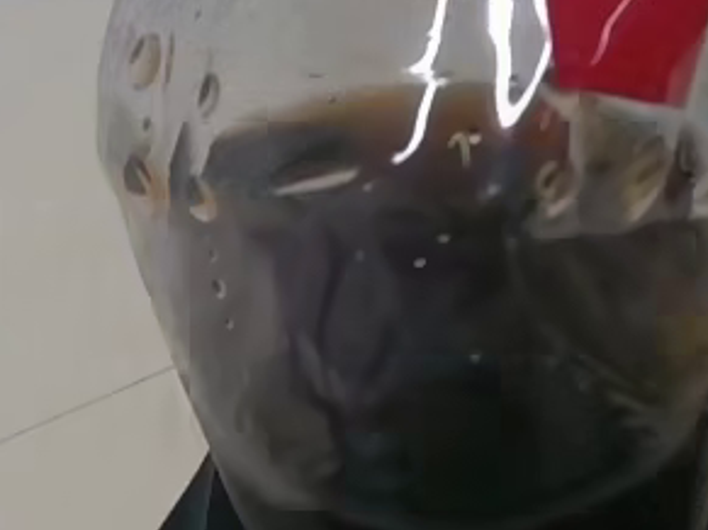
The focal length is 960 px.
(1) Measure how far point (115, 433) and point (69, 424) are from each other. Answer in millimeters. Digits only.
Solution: 12
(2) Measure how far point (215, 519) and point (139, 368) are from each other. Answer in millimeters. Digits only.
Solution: 176
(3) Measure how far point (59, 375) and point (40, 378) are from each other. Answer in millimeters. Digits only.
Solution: 5
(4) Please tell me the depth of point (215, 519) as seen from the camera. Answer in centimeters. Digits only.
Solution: 7.1
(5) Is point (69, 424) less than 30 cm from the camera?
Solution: Yes.
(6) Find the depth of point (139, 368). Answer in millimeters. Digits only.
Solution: 241
